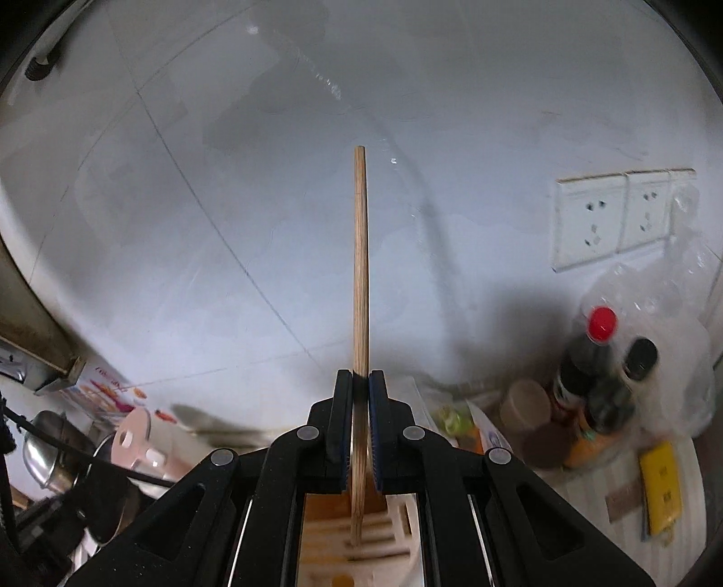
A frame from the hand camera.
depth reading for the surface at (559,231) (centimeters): 19.7
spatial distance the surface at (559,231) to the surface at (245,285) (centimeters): 29.2
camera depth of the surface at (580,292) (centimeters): 24.5
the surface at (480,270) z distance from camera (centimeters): 23.1
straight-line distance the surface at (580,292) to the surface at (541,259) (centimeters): 9.0
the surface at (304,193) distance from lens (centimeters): 18.5
